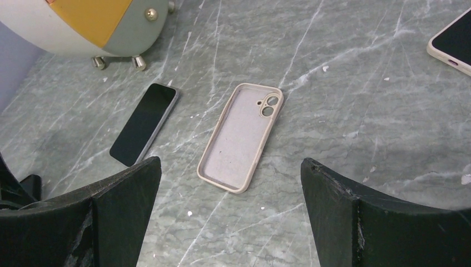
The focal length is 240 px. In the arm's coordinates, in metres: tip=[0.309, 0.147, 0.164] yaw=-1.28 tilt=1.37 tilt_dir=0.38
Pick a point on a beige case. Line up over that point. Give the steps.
Beige case: at (234, 147)
Where the gripper would land: (284, 206)
Offset right in the picture ≈ -0.059 m
Offset up in the picture ≈ 0.080 m
Picture right, in the arm's axes = (cos(yaw), sin(yaw)) = (cos(-1.28), sin(-1.28)) = (0.287, -0.958)
Picture up, in the arm's axes = (-sin(yaw), cos(yaw)) = (0.958, 0.287)
Move = offset right × picture right + offset up × picture up = -0.059 × (0.287, -0.958) + 0.080 × (0.958, 0.287) = (0.060, 0.079) m
Target = tip + move = (0.309, 0.147) + (0.060, 0.079) = (0.369, 0.226) m
Length of the move = √(0.060² + 0.079²) = 0.099 m
Lined up before the move (within 0.02 m)? 0.099 ≥ 0.02, so no
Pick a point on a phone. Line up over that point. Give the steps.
Phone: at (130, 147)
Where the gripper would land: (284, 206)
Offset right in the picture ≈ -0.238 m
Offset up in the picture ≈ 0.104 m
Picture right, in the arm's axes = (cos(yaw), sin(yaw)) = (cos(-1.28), sin(-1.28)) = (0.287, -0.958)
Picture up, in the arm's axes = (-sin(yaw), cos(yaw)) = (0.958, 0.287)
Move = offset right × picture right + offset up × picture up = -0.238 × (0.287, -0.958) + 0.104 × (0.958, 0.287) = (0.031, 0.258) m
Target = tip + move = (0.309, 0.147) + (0.031, 0.258) = (0.340, 0.405) m
Length of the move = √(0.031² + 0.258²) = 0.260 m
Lined up before the move (within 0.02 m)? 0.260 ≥ 0.02, so no
